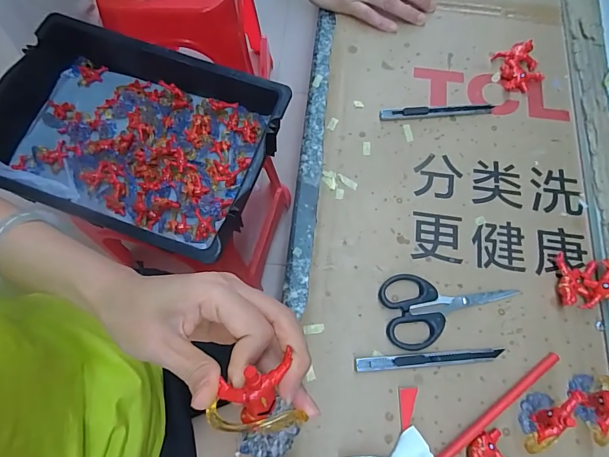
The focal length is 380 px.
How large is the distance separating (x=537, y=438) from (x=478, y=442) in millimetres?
43

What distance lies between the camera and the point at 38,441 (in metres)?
0.28

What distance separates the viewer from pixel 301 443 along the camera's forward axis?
0.32 meters

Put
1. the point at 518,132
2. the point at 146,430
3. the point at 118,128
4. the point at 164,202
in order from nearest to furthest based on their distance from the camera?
1. the point at 146,430
2. the point at 518,132
3. the point at 164,202
4. the point at 118,128

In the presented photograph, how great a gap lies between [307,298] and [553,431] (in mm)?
217

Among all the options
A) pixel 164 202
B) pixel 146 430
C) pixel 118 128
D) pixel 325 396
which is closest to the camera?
pixel 325 396

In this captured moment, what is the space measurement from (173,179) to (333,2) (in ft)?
1.21

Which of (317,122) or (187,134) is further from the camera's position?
(187,134)

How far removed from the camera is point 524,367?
33.5cm

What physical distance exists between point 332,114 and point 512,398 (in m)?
0.32

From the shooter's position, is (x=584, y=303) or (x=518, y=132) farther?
(x=518, y=132)

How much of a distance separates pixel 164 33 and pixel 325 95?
23.62 inches

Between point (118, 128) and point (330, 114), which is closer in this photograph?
point (330, 114)

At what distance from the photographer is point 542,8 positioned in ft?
1.55

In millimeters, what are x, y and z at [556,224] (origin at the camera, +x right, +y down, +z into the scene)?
(254, -4, 381)

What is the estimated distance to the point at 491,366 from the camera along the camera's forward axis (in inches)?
13.18

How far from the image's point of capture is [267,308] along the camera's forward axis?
21.8 centimetres

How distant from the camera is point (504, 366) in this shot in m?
0.34

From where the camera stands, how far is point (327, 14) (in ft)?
1.52

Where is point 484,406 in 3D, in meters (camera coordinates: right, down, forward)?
(0.154, 0.153, 0.324)

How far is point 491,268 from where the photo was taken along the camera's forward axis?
0.36m

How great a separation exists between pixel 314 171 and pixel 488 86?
224mm

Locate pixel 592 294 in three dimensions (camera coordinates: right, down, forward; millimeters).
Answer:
(263, 60, 345)
